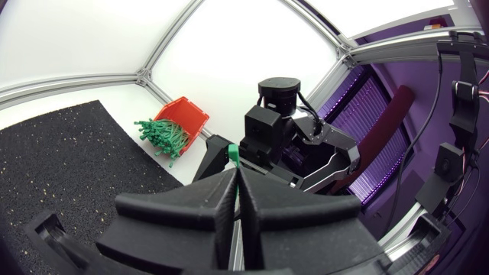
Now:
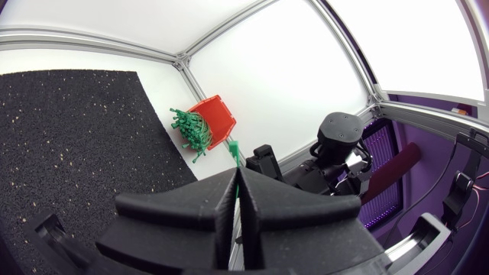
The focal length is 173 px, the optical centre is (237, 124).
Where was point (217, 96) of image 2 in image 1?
[183, 98]
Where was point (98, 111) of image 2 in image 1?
[69, 144]
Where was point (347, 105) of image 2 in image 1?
[316, 64]
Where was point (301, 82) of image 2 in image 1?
[262, 58]
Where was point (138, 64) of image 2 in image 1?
[99, 92]
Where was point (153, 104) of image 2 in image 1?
[120, 124]
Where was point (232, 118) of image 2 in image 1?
[204, 113]
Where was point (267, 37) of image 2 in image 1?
[215, 26]
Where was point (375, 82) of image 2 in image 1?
[338, 33]
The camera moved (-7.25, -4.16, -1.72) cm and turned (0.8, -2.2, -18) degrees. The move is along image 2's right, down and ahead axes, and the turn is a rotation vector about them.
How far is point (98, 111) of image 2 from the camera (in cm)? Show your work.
Same point in image 1: (69, 144)
Lens distortion: too large to triangulate
Depth by eye: about 28.3 cm
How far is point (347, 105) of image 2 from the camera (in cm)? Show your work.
Same point in image 1: (316, 64)
Lens distortion: too large to triangulate
Depth by eye: about 71.8 cm
